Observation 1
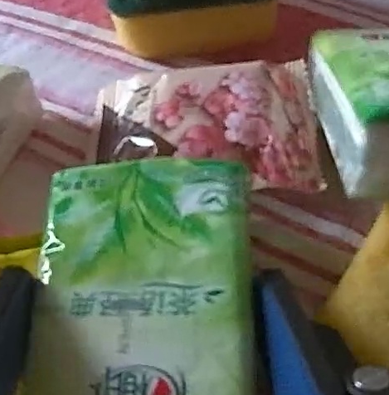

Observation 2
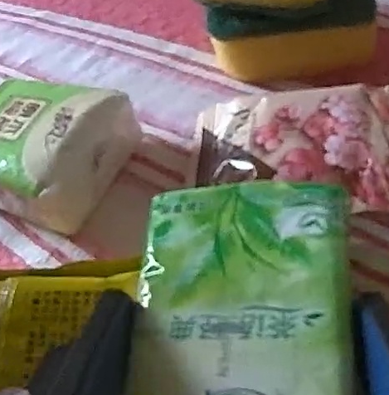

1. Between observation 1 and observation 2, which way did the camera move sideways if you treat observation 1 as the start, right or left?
left
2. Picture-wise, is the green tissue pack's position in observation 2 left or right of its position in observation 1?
right
